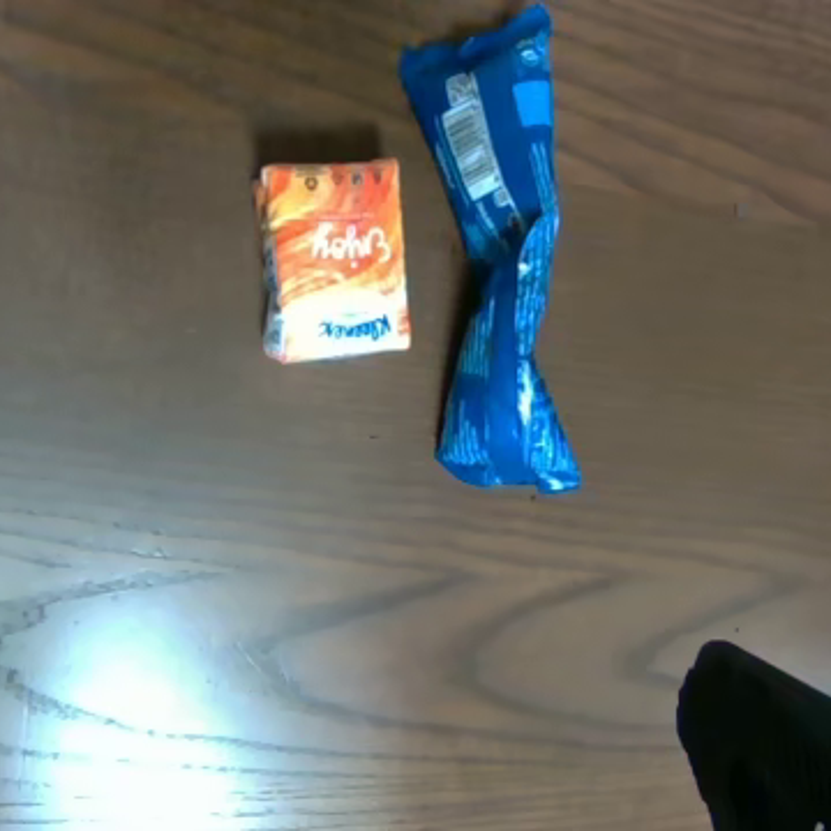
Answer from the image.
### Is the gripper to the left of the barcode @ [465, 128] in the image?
yes

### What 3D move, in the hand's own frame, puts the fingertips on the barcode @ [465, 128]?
right 5.7 cm, up 4.5 cm, forward 24.2 cm

